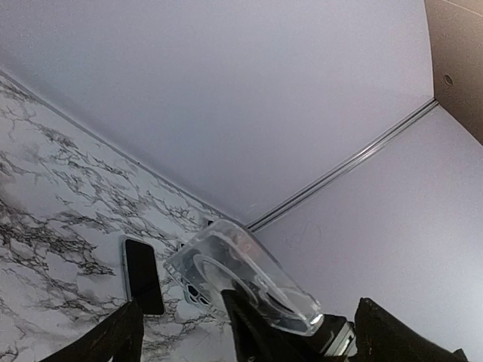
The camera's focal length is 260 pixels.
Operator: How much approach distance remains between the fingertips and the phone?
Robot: Approx. 22.6 centimeters.
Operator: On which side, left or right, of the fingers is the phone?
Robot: Left.
